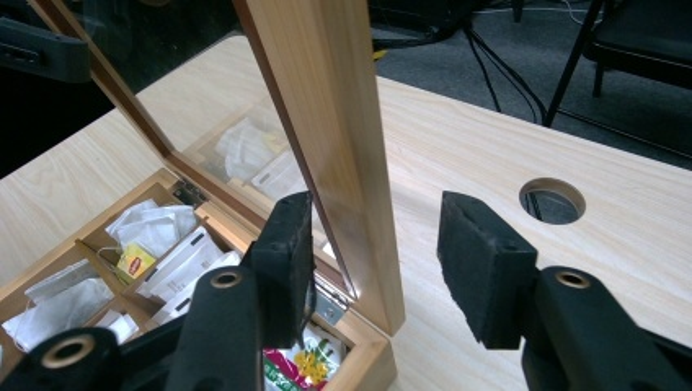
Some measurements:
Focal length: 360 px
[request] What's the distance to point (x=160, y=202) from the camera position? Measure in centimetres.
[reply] Approx. 28.3 cm.
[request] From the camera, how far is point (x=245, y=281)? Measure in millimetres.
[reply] Approx. 69 mm.
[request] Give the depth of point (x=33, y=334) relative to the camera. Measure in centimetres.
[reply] Approx. 20.8 cm.
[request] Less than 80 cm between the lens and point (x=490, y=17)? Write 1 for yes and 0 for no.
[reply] 0
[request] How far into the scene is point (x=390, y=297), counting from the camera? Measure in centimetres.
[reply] Approx. 15.2 cm.
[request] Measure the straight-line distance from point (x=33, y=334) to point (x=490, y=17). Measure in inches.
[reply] Approx. 77.9 in.
